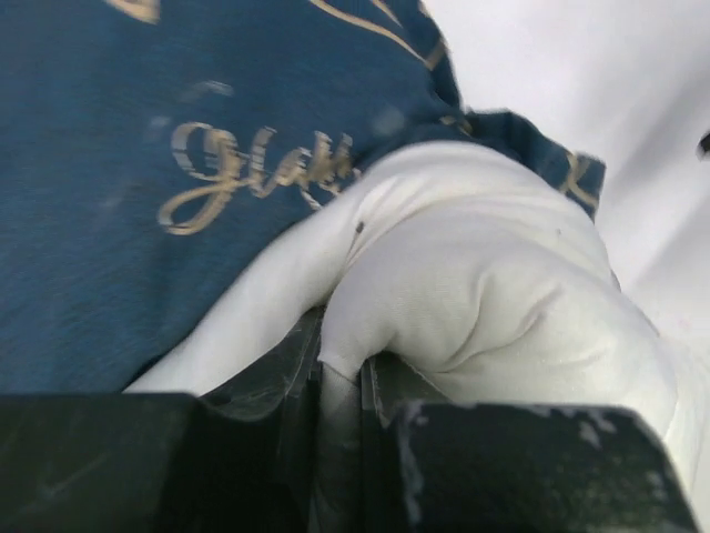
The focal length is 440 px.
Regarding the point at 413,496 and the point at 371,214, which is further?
the point at 371,214

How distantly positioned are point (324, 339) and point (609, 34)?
40.6 cm

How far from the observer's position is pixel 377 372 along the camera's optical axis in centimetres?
8.9

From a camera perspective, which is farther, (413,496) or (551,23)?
(551,23)

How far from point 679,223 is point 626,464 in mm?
419

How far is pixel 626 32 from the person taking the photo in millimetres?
371

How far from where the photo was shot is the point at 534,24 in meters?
0.357

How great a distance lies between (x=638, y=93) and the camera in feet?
1.210

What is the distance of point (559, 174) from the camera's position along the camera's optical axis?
0.214 metres

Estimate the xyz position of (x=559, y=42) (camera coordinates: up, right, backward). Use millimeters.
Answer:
(189, 166, -360)

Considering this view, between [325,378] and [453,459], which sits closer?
[453,459]

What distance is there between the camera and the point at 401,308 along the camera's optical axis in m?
0.102

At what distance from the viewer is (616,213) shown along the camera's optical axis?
357 millimetres

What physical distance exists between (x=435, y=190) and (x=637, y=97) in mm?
345

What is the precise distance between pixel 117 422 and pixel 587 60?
43.4cm

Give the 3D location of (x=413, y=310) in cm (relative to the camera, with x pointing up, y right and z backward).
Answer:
(-1.0, 1.2, -10.2)

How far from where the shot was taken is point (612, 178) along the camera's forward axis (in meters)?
0.359
